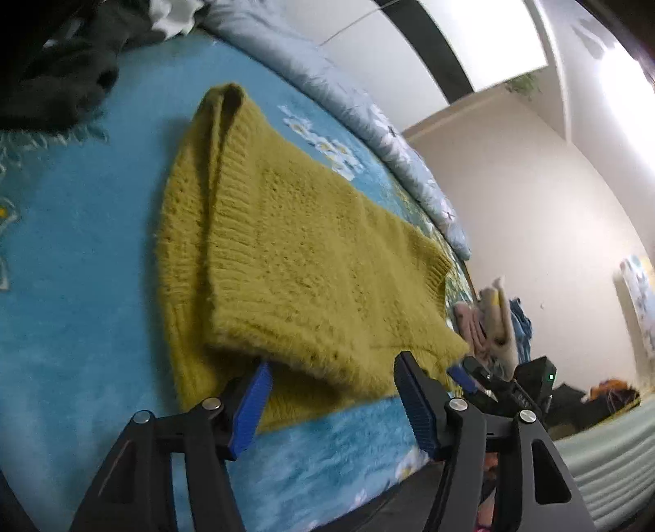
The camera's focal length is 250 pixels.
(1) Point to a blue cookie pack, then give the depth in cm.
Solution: I don't see the blue cookie pack anywhere in the frame.
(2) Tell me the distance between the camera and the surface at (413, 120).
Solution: Approximately 168.9 cm.
